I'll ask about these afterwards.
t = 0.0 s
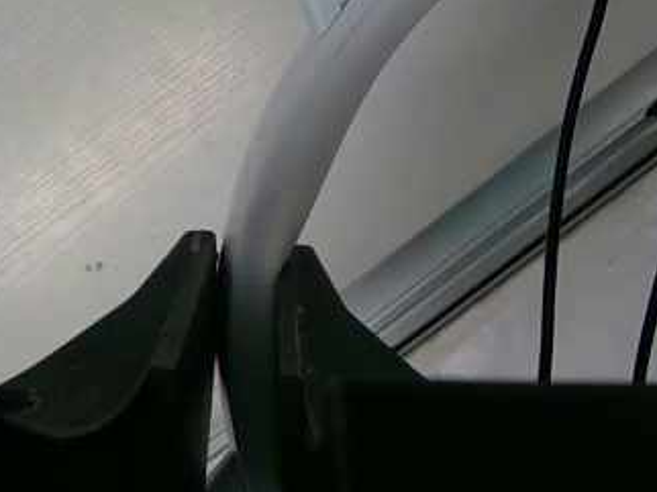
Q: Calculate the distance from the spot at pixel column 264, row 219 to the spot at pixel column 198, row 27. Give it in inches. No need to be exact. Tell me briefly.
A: I'd say 10 inches.
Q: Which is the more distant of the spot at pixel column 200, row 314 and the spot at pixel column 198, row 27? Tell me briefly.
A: Farther: the spot at pixel column 198, row 27
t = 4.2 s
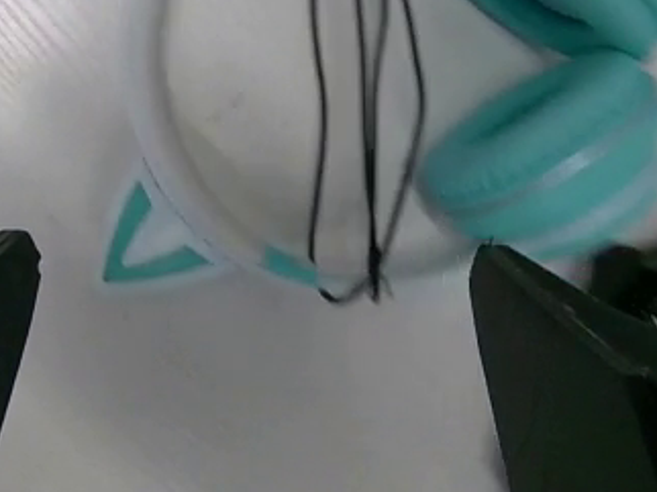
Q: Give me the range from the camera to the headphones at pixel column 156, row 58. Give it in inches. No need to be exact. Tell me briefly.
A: Roughly 11 inches from the viewpoint.
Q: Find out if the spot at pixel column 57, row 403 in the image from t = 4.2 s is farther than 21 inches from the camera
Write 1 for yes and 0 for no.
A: 0
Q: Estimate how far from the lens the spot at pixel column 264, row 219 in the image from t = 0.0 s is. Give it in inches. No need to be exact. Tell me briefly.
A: Somewhere near 5 inches.
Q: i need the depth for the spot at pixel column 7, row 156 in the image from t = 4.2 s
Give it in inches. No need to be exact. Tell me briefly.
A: The depth is 11 inches.
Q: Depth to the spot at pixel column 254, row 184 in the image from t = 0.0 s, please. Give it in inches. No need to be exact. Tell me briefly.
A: Depth: 5 inches.
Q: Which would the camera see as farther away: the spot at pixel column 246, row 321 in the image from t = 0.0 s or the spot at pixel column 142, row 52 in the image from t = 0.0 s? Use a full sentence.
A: The spot at pixel column 142, row 52 in the image from t = 0.0 s is the farther one.
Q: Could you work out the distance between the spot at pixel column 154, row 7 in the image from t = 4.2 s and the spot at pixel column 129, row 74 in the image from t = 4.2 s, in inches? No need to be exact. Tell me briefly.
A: Around 1 inch.
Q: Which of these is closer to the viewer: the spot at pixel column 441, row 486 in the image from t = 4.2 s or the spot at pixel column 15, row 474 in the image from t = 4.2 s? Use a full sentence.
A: That would be the spot at pixel column 15, row 474 in the image from t = 4.2 s.
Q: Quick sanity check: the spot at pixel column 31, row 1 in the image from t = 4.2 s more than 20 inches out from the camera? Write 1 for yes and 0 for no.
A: 0
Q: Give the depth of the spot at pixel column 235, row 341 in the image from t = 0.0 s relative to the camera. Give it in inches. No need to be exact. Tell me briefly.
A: 5 inches.
